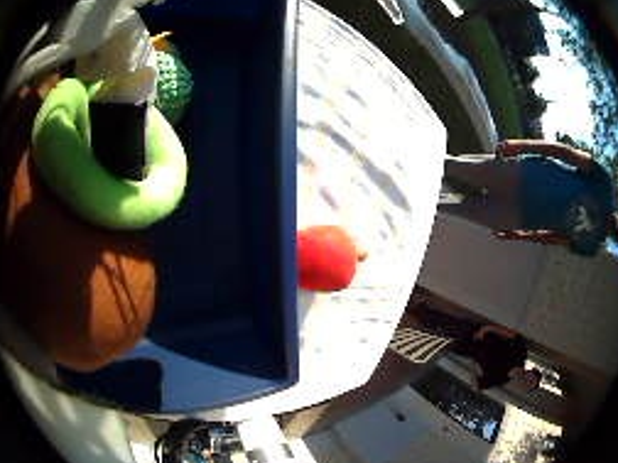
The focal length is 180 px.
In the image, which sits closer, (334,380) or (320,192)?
(320,192)

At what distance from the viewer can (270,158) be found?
0.342 ft

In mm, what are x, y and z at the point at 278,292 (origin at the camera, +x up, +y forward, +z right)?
(-42, 122, -21)

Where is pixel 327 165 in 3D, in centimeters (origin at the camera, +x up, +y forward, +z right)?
(8.3, 22.3, 2.3)

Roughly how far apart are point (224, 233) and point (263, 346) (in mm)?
126

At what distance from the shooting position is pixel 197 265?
172 millimetres

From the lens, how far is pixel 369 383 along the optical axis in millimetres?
2137

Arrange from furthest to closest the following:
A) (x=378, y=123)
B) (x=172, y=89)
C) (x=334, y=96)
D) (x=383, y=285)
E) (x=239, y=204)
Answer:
(x=383, y=285), (x=378, y=123), (x=334, y=96), (x=239, y=204), (x=172, y=89)

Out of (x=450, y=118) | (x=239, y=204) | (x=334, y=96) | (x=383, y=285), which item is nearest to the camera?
(x=239, y=204)

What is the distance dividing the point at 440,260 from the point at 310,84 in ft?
6.113

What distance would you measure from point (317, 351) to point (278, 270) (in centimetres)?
25.9

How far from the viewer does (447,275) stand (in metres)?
1.412

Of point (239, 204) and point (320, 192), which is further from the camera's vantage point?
point (320, 192)

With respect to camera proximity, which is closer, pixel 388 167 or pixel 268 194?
pixel 268 194

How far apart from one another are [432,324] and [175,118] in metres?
2.207

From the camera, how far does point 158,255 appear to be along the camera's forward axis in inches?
5.93

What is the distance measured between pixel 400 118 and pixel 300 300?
343 mm

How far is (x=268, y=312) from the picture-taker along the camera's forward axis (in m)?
0.149

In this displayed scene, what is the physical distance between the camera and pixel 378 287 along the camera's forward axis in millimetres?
332

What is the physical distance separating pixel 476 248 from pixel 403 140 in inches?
63.51

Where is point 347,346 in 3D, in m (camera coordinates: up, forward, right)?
(-0.230, 0.330, 0.075)

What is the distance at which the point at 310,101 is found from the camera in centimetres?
19.2

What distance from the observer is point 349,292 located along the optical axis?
29.3 cm
